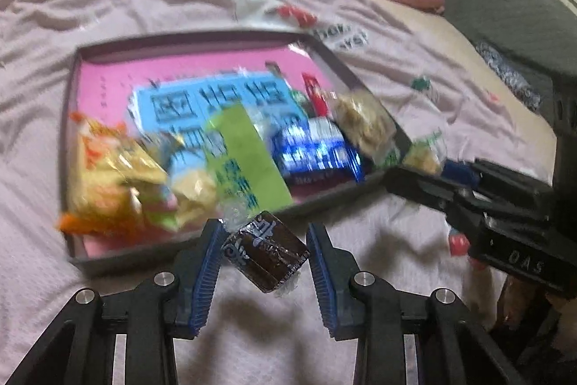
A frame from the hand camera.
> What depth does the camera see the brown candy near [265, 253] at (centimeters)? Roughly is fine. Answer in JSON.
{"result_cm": 11}
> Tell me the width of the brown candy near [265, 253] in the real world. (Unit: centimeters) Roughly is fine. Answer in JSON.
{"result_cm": 3}
